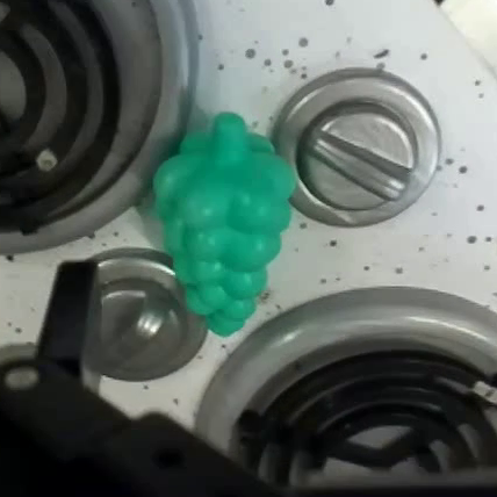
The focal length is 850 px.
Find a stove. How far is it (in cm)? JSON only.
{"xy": [245, 21], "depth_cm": 26.2}
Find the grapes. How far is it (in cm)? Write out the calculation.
Location: (229, 218)
Edge pixels: (176, 273), (280, 157)
Size in the image = sqrt((280 - 176)**2 + (273 - 157)**2) = 156 px
Physical size ~ 5.0 cm
Distance from the camera = focal length * physical size / size in the image = 850 * 5.0 / 156 = 27.2 cm
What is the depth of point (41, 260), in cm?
30.0
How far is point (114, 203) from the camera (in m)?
0.28
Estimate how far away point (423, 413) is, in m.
0.30
